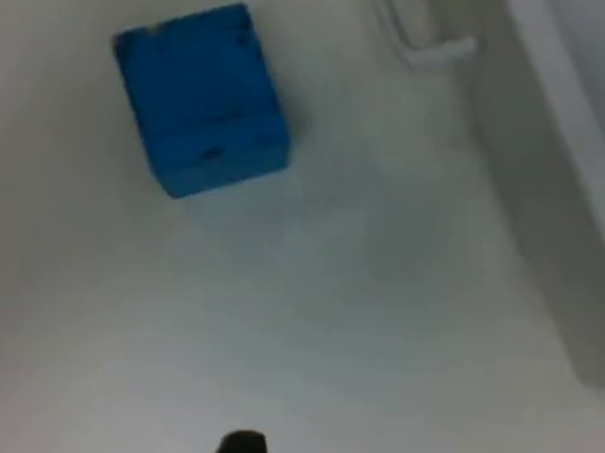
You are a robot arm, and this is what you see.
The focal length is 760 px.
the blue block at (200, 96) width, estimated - 1.9 inches
